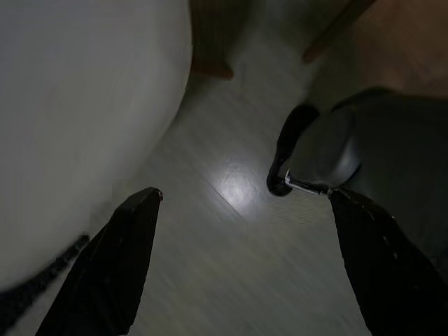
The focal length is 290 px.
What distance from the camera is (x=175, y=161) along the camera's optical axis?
0.628 meters

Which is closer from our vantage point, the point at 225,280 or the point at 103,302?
the point at 103,302

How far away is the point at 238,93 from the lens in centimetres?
60.7

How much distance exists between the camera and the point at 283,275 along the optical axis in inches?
25.12

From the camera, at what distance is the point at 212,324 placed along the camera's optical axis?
26.20 inches

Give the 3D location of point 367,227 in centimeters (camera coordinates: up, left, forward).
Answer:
(-1.7, -4.1, 8.2)

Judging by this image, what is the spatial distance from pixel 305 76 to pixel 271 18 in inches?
5.23

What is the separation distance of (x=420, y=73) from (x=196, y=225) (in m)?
0.555

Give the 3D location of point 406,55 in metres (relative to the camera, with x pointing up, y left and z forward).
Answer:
(0.222, -0.356, 0.560)

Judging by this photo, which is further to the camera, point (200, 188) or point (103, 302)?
point (200, 188)

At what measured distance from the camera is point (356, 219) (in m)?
0.089

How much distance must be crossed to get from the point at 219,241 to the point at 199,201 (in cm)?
10.1

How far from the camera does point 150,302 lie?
2.237 feet

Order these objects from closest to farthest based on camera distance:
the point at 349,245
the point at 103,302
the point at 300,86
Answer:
the point at 103,302 → the point at 349,245 → the point at 300,86

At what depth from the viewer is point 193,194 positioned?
63.3 cm

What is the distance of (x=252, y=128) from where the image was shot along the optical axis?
2.013ft

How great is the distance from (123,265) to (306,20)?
2.024ft
